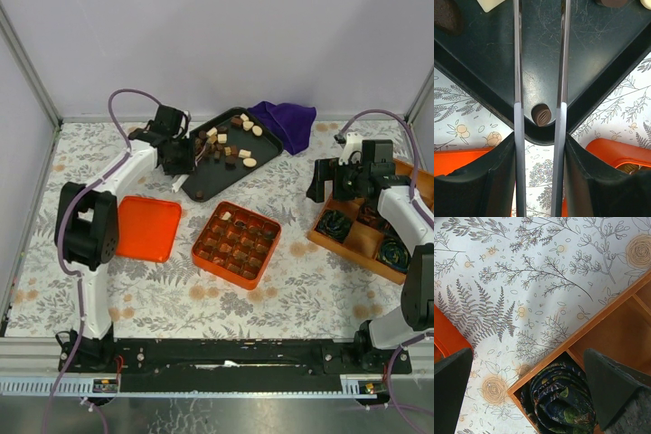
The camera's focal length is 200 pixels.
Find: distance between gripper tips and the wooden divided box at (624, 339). Distance from the fingertips to the wooden divided box at (624, 339): 0.146 m.
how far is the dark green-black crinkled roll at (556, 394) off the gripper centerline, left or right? The left-right offset of the dark green-black crinkled roll at (556, 394) with respect to the end effector is 0.030 m to the right.
